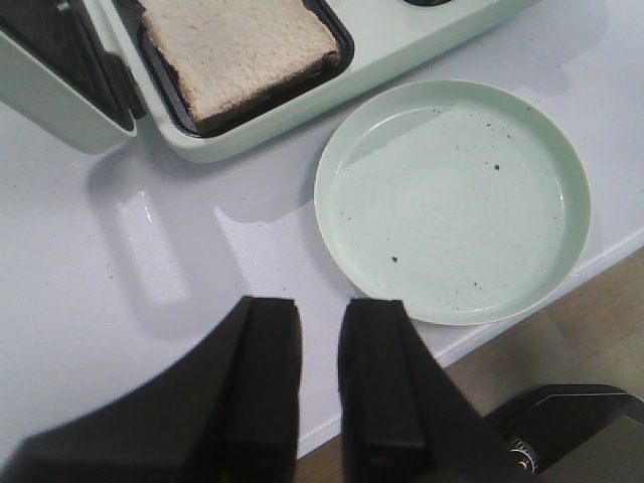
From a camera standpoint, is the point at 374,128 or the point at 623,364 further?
the point at 623,364

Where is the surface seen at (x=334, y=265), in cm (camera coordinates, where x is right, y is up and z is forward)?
(0.8, -3.3, 34.8)

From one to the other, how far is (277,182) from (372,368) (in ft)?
0.981

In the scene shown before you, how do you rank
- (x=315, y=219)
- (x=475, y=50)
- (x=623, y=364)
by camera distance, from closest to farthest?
1. (x=315, y=219)
2. (x=475, y=50)
3. (x=623, y=364)

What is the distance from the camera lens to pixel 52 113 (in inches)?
9.56

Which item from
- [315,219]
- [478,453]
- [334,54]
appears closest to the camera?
[478,453]

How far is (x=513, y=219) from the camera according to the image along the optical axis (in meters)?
0.343

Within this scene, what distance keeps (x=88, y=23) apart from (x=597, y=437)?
89.5 centimetres

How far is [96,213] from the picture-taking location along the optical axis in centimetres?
38.0

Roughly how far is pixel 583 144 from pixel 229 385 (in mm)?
361

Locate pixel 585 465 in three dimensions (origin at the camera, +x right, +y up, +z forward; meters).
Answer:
(0.388, -0.365, 0.736)

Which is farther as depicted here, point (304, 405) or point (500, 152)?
point (500, 152)

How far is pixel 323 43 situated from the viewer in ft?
1.104

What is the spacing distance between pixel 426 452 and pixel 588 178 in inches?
12.47

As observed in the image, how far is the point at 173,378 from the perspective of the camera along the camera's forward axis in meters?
0.078

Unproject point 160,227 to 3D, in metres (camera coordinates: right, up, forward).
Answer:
(-0.122, -0.007, 0.371)

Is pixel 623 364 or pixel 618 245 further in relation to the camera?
pixel 623 364

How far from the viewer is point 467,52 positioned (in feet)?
1.333

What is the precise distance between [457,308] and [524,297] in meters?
0.042

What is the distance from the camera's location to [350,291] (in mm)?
340

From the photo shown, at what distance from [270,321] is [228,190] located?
28.5cm

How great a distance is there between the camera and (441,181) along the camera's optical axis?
360 mm

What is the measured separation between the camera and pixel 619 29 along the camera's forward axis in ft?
1.318
